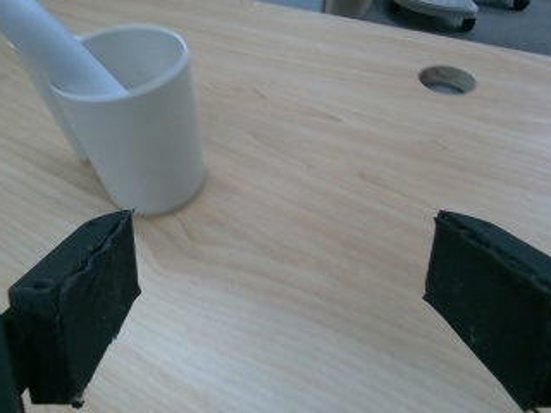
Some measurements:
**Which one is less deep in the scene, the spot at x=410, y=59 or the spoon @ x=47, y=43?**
the spoon @ x=47, y=43

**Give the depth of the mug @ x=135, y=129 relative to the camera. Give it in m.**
Roughly 0.195m.

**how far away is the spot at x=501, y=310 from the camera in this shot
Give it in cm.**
7.5cm from the camera.

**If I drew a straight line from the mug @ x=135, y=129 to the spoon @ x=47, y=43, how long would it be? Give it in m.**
Looks like 0.061m.

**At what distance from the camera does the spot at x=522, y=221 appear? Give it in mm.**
I'd estimate 249mm.

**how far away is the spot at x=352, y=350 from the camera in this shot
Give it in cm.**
That's 19.3cm.

